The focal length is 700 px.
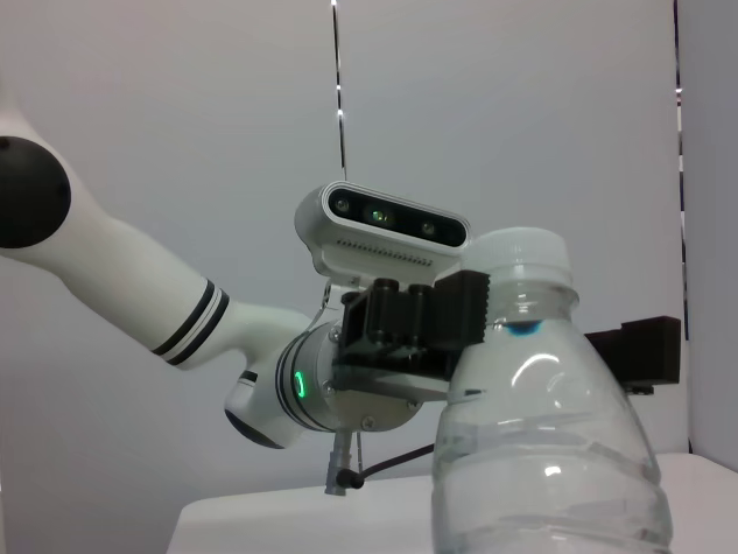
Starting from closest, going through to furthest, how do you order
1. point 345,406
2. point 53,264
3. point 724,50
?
point 345,406, point 53,264, point 724,50

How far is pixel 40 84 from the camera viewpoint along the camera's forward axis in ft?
2.472

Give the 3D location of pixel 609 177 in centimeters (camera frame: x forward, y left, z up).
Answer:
(83.9, -28.5, 11.8)

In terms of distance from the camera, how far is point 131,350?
2.572ft

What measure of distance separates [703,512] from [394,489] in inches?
12.03

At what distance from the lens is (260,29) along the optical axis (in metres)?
0.786

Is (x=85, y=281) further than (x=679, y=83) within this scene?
No

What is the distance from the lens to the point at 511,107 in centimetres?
82.2

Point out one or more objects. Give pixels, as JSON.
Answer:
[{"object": "bottle", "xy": [543, 429]}]

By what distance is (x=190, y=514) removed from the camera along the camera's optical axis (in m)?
0.730

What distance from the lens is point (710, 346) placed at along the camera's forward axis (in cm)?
81.3

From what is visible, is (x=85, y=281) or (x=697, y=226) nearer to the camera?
(x=85, y=281)

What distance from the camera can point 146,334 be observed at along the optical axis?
431 millimetres

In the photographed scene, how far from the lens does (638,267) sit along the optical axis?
847mm

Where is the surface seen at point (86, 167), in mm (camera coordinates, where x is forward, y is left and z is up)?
(765, 302, 117)

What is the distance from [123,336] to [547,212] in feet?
1.648

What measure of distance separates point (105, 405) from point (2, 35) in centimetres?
40.4

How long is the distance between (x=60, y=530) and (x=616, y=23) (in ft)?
2.794
